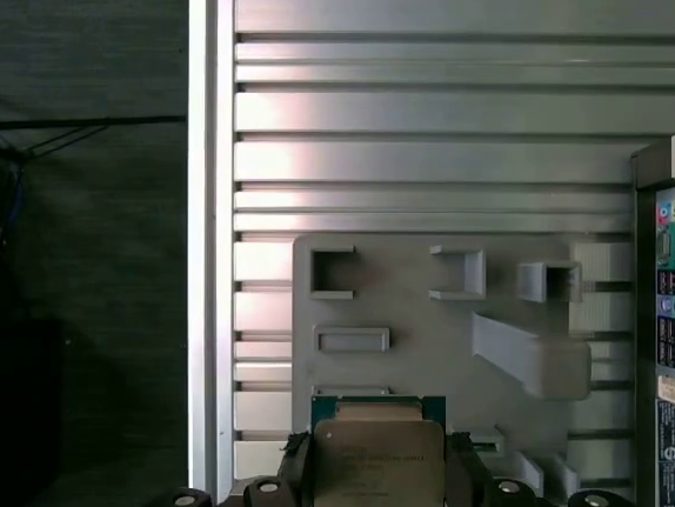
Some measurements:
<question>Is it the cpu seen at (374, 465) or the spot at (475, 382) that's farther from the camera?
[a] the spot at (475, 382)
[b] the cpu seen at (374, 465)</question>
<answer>a</answer>
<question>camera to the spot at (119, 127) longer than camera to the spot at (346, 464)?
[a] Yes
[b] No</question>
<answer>a</answer>
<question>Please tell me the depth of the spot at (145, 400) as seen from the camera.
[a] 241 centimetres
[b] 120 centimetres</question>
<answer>b</answer>
